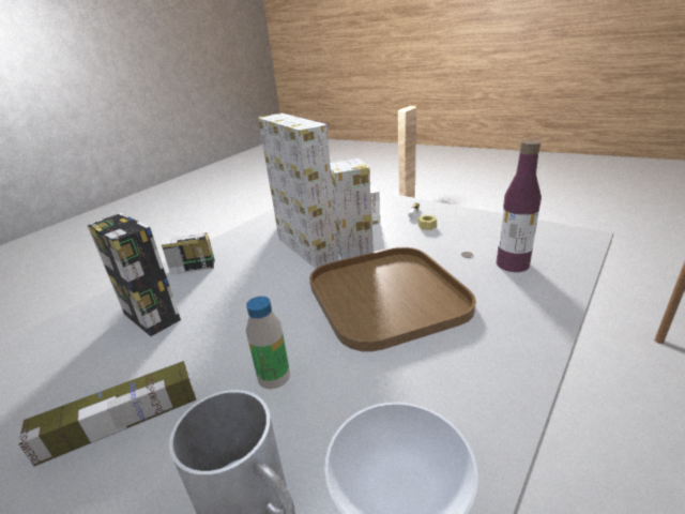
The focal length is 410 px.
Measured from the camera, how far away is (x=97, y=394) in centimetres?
50.5

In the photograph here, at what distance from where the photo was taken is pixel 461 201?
8.675 ft

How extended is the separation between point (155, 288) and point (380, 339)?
0.36 metres

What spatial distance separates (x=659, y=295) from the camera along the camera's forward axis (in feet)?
5.39

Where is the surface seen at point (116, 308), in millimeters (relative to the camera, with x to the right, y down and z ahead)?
(-414, 95, 743)

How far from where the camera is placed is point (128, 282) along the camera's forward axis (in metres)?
0.61

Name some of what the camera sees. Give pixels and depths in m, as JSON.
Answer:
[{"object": "tray", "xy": [390, 298], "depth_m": 0.703}, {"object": "bowl", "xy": [400, 463], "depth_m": 0.435}, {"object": "bottle", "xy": [267, 344], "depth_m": 0.509}, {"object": "box", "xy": [188, 253], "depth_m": 0.822}]

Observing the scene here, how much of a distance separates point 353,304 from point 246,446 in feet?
1.00

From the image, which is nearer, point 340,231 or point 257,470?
point 257,470

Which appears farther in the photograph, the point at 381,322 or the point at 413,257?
the point at 413,257

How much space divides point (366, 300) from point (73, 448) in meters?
0.45

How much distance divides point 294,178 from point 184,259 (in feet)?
0.94

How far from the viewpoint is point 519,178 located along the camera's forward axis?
2.241 feet

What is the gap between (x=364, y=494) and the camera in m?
0.41

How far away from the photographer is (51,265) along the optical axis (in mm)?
2289

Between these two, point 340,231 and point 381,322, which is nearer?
point 381,322

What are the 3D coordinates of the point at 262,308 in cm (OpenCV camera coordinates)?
(-9.7, 6.3, 49.4)

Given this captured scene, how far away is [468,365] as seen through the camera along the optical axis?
55.6 centimetres
